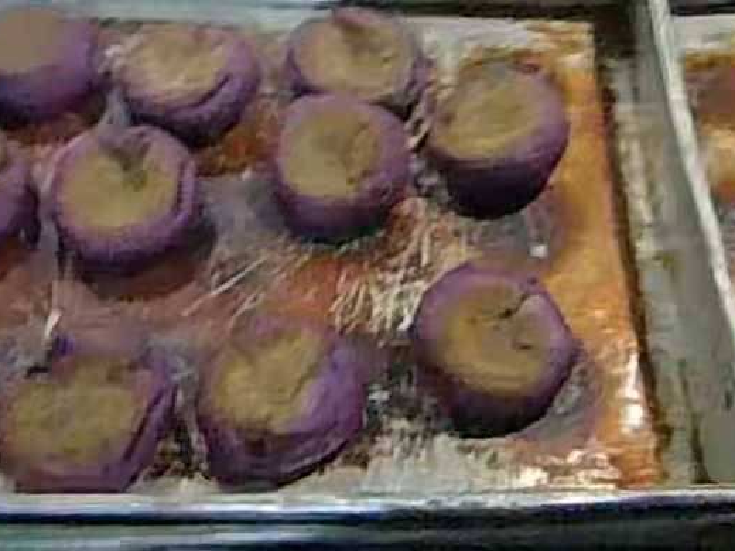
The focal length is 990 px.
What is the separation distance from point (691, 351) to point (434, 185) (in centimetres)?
17.8

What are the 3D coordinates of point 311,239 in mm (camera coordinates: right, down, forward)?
(-32, -21, 576)

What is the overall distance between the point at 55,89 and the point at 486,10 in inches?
11.76

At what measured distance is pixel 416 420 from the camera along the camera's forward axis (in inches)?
20.06

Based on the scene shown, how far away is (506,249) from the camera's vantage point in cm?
57.4

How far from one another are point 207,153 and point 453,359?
0.710 ft

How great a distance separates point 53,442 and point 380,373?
170mm

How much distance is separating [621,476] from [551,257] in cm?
13.8

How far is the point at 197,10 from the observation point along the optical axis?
2.341 feet

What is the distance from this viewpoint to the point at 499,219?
1.927 feet

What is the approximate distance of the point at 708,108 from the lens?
631 millimetres

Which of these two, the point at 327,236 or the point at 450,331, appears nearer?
the point at 450,331

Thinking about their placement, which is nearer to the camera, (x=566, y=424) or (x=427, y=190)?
(x=566, y=424)

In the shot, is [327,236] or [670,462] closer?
[670,462]

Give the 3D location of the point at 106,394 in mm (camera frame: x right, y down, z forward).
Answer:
(-128, 58, 485)

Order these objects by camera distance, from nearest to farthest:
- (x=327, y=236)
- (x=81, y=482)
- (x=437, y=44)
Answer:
(x=81, y=482), (x=327, y=236), (x=437, y=44)

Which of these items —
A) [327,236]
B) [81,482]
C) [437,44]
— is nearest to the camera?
[81,482]

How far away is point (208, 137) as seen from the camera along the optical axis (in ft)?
2.00

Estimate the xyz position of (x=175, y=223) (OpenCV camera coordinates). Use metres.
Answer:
(-0.108, -0.029, 0.561)

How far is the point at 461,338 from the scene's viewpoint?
49.8cm

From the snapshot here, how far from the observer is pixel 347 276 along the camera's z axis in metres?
0.56

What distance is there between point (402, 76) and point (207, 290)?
18.9 centimetres

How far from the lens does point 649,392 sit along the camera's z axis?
1.707 ft
